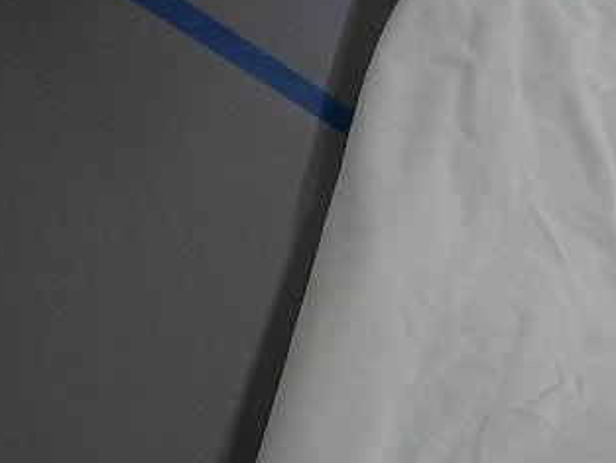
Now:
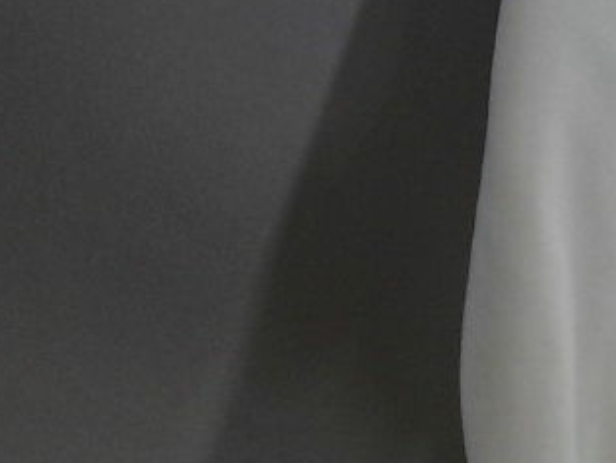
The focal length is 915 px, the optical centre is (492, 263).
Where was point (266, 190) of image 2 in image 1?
out of view
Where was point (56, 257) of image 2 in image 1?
out of view
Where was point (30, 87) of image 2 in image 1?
out of view
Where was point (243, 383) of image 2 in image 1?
out of view
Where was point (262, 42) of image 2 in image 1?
out of view
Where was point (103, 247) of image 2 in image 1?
out of view
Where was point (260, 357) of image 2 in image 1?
out of view
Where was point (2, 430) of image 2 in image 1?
out of view
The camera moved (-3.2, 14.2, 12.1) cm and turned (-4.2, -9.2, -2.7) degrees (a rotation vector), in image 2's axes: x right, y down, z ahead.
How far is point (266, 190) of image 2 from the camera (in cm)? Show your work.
In image 1: out of view, so can't triangulate
Depth ≈ 17.8 cm
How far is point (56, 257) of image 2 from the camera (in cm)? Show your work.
In image 1: out of view, so can't triangulate
Depth ≈ 16.4 cm
